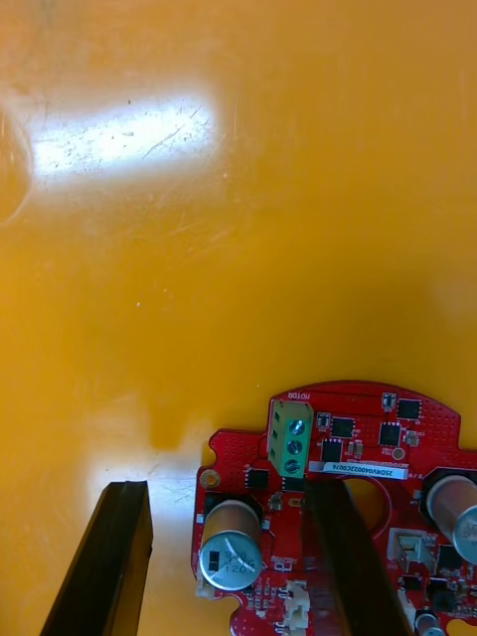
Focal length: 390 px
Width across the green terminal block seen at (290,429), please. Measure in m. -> About 0.012 m.
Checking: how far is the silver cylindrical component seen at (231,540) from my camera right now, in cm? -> About 9.6 cm.
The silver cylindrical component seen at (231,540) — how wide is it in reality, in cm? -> About 1.4 cm.
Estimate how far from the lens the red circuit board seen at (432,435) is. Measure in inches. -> About 4.4 in.
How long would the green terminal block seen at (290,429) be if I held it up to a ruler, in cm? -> About 2.1 cm.
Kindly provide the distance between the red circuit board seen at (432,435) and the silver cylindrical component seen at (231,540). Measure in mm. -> About 63 mm.
